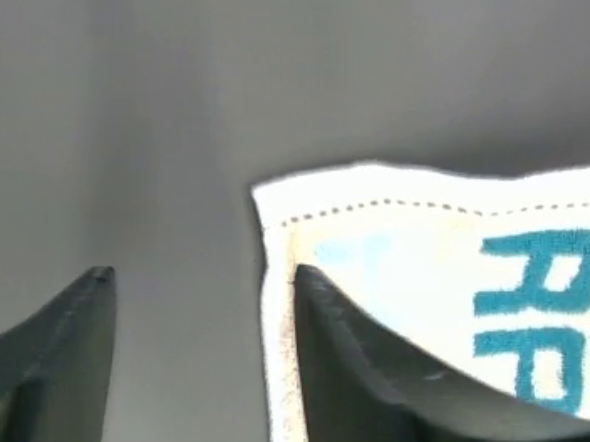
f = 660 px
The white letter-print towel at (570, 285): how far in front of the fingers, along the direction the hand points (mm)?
40
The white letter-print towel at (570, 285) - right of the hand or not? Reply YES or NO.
YES
